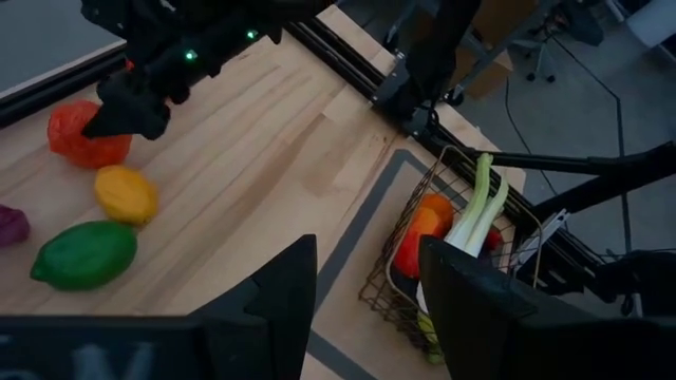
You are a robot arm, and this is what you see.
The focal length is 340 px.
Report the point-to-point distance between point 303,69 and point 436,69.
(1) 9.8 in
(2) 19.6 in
(1) 9.8 in
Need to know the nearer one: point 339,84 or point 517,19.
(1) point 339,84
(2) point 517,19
(1) point 339,84
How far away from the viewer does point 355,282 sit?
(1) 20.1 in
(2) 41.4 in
(1) 20.1 in
